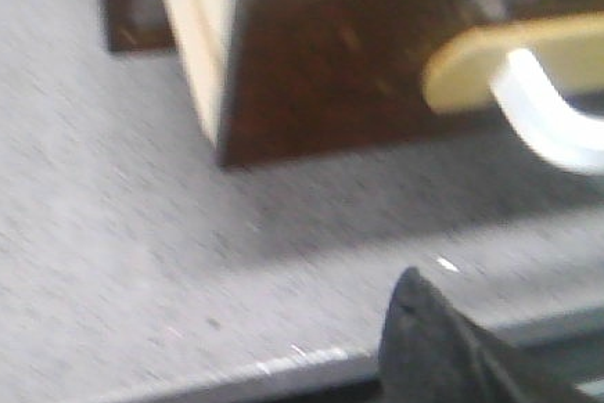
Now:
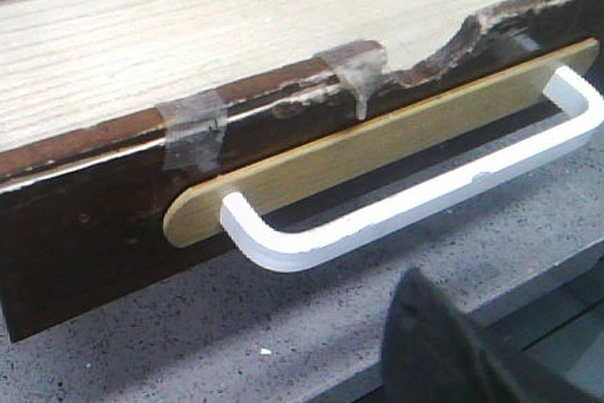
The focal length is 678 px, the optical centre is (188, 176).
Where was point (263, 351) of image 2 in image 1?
[446, 263]
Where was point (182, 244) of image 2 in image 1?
[438, 108]
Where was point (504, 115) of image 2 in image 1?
out of view
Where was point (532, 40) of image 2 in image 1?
out of view
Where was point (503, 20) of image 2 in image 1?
out of view
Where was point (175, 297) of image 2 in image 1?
[356, 183]
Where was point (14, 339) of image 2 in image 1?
[222, 167]
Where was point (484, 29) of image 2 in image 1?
out of view
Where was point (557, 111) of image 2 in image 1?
out of view
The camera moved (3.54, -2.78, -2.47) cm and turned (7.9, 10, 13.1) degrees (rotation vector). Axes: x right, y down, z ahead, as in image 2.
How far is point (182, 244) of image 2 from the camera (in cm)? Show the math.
Same point in image 1: (438, 108)
Lens distortion: small
Corrected for the turn = (438, 108) rotated by (-7.9, -10, -13.1) degrees = (300, 163)
Shift in x = 300 - 182 = 118 px
Pixels from centre = 300 - 188 = 112 px
Depth = (focal length * move right - pixels from centre * move ahead) / shift = (678 * 3.54 - 112 * (-2.47)) / 118 = (2400.12 - (-276.64)) / 118 = 2676.76 / 118 = 22.7 cm
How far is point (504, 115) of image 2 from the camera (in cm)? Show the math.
Same point in image 1: out of view, so can't triangulate
Depth by eye ≈ 27.7 cm
